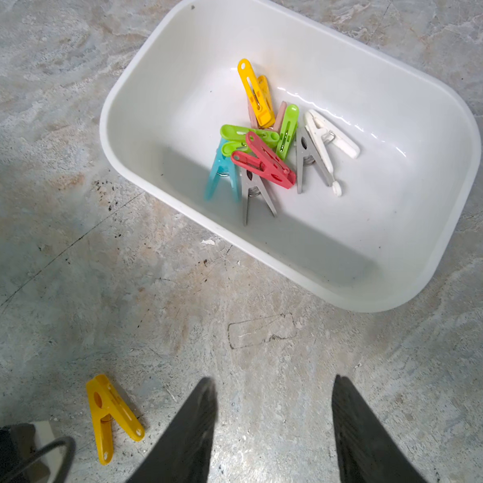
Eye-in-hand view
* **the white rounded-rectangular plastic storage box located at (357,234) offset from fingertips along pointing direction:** 5.9 inches
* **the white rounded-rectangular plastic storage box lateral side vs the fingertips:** right
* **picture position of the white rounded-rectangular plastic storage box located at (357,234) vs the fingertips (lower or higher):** higher
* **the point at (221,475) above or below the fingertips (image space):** below
